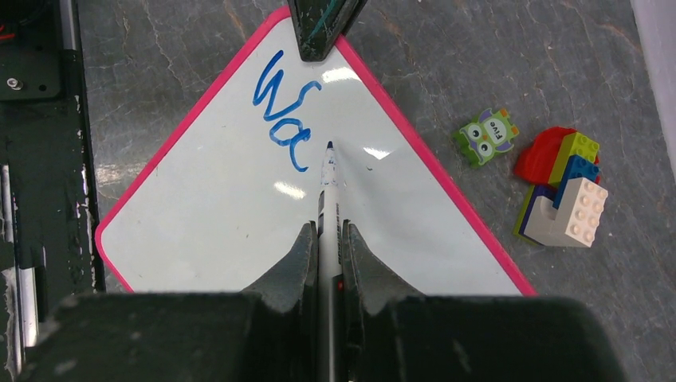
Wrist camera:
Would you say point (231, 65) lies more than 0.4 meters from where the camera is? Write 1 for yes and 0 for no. 0
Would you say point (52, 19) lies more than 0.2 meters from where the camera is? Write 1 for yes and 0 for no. 1
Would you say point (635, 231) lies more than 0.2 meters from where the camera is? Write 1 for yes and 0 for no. 1
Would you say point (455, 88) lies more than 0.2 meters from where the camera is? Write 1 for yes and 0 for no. 1
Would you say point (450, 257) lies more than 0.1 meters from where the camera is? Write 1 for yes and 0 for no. 1
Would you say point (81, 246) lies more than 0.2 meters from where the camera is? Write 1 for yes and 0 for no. 1
